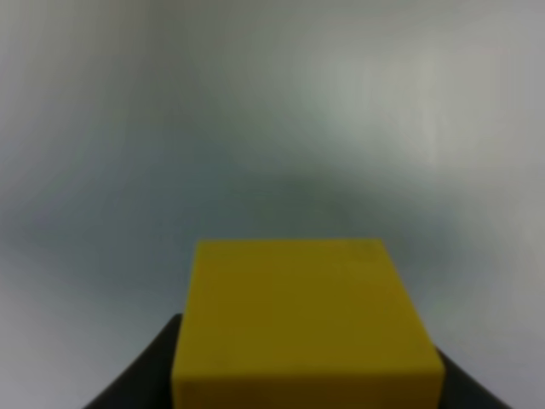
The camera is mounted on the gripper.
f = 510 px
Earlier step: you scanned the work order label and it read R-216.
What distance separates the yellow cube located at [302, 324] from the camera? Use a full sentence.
From where the picture was taken, the yellow cube located at [302, 324] is about 3.8 in away.
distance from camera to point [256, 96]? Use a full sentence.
Relative to the camera, point [256, 96] sits at a depth of 6.0 in.
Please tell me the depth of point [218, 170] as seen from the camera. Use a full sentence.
In camera coordinates, point [218, 170] has a depth of 6.2 in.
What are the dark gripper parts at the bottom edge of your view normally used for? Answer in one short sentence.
They are normally used to grasp and hold objects.
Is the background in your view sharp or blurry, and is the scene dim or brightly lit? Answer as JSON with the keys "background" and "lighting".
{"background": "blurry", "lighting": "dim"}
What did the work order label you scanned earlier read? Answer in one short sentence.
The work order label read R-216.
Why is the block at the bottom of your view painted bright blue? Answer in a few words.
It isn't blue; it's yellow.
